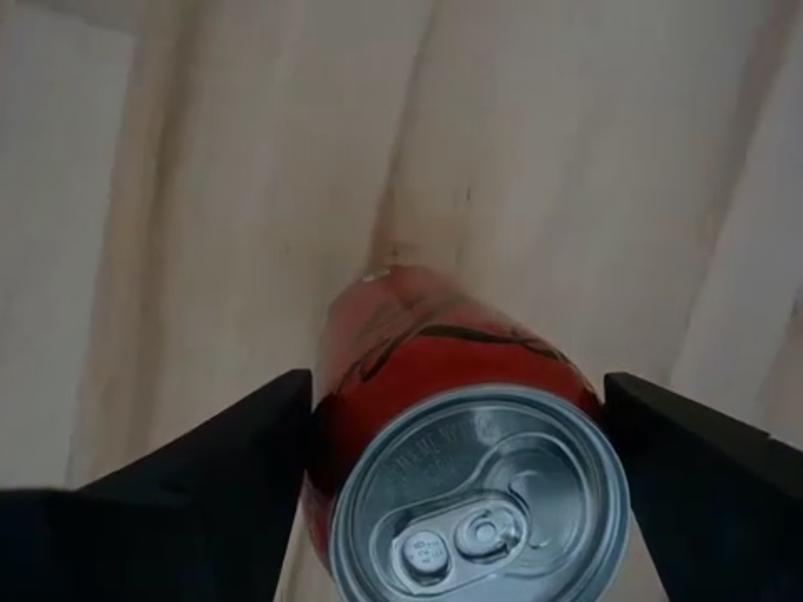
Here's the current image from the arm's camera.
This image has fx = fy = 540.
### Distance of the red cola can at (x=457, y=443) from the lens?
8.5cm

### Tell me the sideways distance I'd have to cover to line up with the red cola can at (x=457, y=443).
0.4cm to the left

